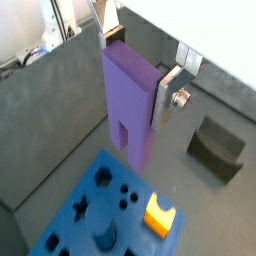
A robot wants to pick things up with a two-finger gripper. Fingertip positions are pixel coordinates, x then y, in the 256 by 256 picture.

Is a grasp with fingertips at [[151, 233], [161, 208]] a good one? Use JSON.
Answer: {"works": true}

